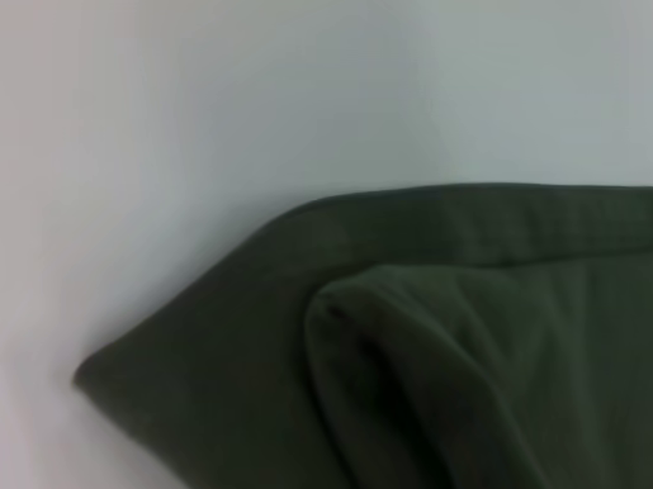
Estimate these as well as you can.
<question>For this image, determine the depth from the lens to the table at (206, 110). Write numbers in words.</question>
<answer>two hundred forty-two millimetres</answer>
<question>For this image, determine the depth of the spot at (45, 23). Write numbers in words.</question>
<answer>two hundred twenty-six millimetres</answer>
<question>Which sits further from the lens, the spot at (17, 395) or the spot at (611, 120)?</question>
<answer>the spot at (611, 120)</answer>
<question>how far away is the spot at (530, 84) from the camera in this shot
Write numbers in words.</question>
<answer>three hundred twenty-eight millimetres</answer>
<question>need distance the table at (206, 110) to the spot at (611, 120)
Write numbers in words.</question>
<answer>one hundred ninety-six millimetres</answer>
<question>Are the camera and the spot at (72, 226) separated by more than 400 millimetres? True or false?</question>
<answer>false</answer>
